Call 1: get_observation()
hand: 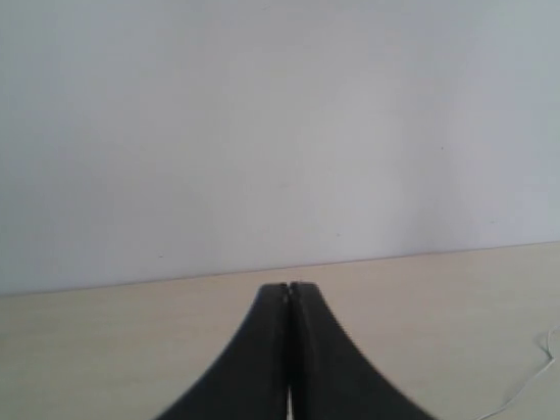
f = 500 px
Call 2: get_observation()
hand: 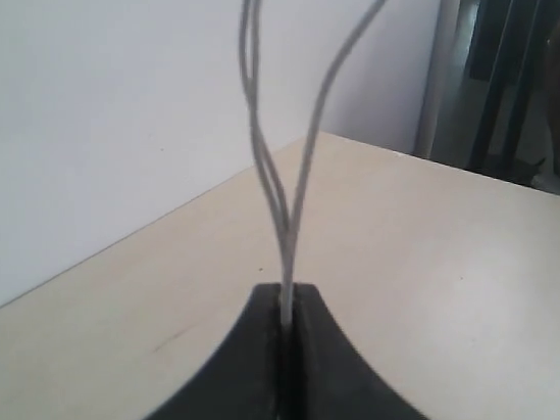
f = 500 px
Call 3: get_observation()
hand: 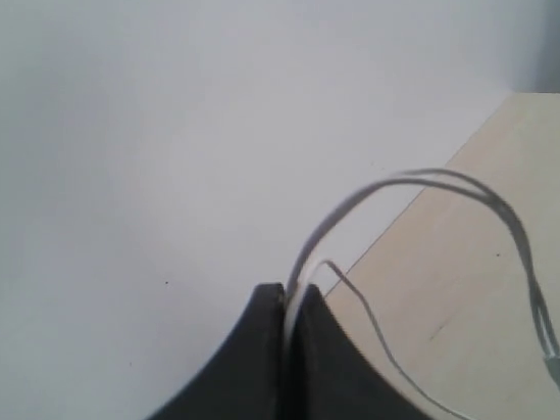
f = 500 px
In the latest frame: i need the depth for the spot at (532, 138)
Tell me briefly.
Estimated at 684 mm.
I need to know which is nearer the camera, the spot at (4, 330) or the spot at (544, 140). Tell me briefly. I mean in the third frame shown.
Looks like the spot at (4, 330).
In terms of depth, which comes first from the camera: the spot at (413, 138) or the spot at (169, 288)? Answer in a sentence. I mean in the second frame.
That would be the spot at (169, 288).
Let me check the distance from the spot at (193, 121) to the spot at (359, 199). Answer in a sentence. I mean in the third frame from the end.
The distance is about 258 mm.
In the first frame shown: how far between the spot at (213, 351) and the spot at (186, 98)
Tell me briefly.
Roughly 303 mm in a straight line.
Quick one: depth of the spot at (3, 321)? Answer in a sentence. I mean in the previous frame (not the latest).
The depth is 412 mm.
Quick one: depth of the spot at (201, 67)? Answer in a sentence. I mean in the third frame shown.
The camera is 419 mm from the spot at (201, 67).
